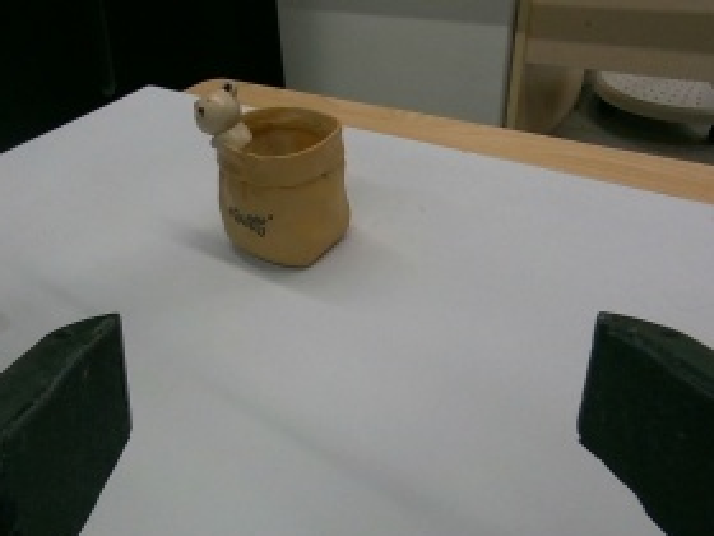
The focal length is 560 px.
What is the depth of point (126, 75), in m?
1.17
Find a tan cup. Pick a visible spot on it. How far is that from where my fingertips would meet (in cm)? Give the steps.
Where the fingertips would meet: at (348, 338), depth ≈ 11.2 cm
Tan cup: at (284, 210), depth ≈ 31.9 cm
Ahead = object depth - fingertip depth = 31.9 - 11.2 = 20.7 cm
Right of the fingertips ≈ -2.1 cm
Down from the fingertips ≈ -6.1 cm
Straight-line distance = sqrt(ahead^2 + right^2 + down^2) = sqrt(20.7^2 + (-2.1)^2 + (-6.1)^2) = 21.7 cm
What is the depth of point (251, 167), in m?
0.31
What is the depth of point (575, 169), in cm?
43.8
